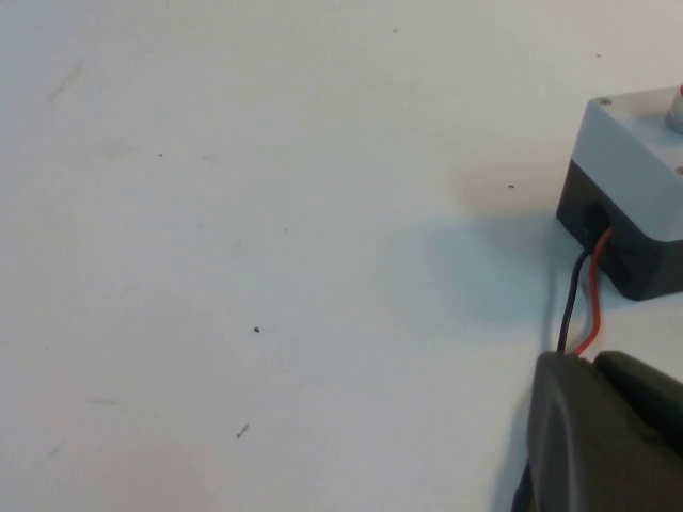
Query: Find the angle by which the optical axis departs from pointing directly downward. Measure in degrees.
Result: 49
